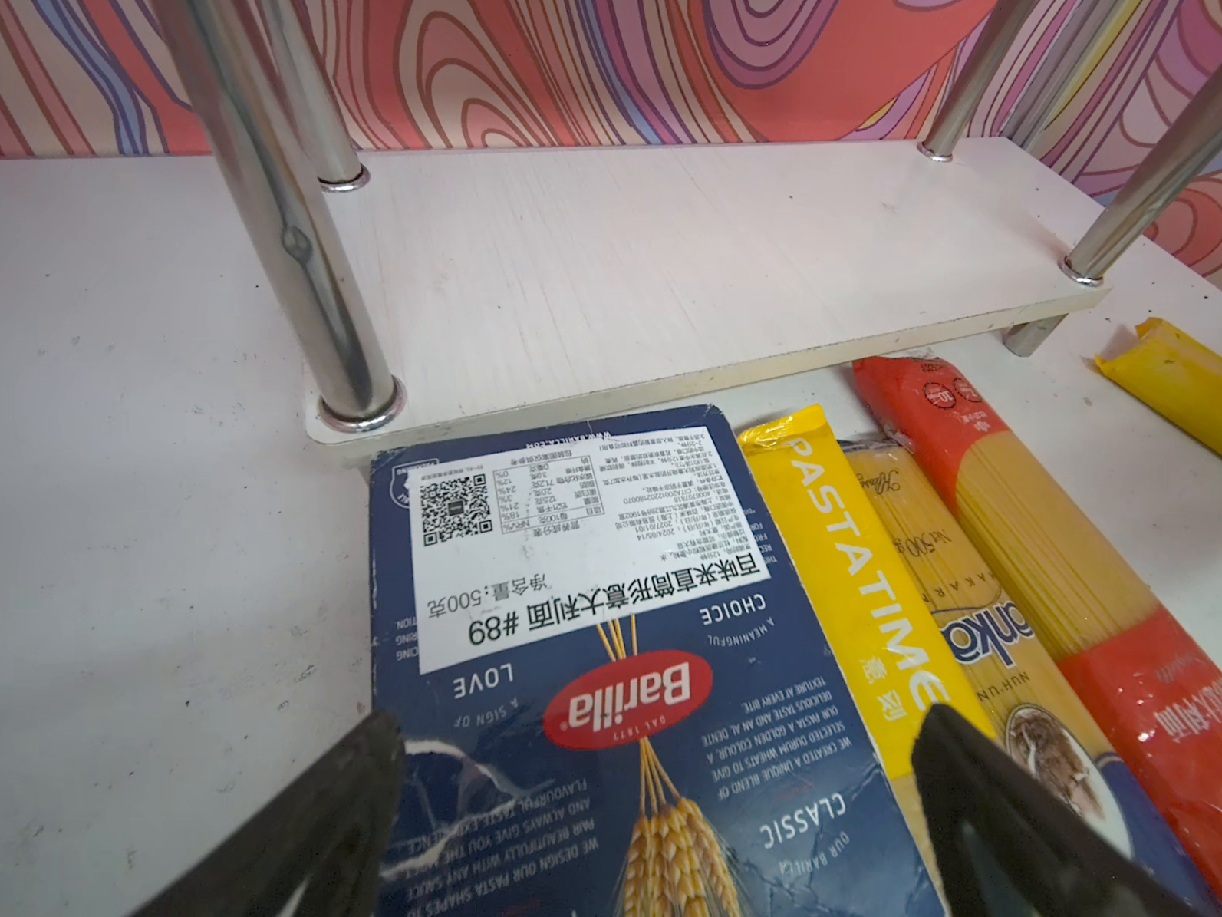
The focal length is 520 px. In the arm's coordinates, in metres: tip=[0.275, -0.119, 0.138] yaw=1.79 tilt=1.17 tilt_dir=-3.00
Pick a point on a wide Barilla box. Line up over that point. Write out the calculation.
Wide Barilla box: at (644, 768)
Going straight down, the gripper lands at: (617, 793)
Gap right in the picture: about 0.007 m
Gap up in the picture: about 0.006 m
Picture right, in the arm's axes = (cos(yaw), sin(yaw)) = (cos(1.79), sin(1.79)) = (-0.217, 0.976)
Picture up, in the arm's axes = (-sin(yaw), cos(yaw)) = (-0.976, -0.217)
Move = gap right * picture right + gap up * picture up = 0.007 * (-0.217, 0.976) + 0.006 * (-0.976, -0.217) = (-0.007, 0.006) m
New position = tip + move = (0.275, -0.119) + (-0.007, 0.006) = (0.268, -0.113) m
Length of the move = sqrt((-0.007)^2 + 0.006^2) = 0.009 m
Already lined up (within 0.02 m)? 0.009 < 0.02, so yes
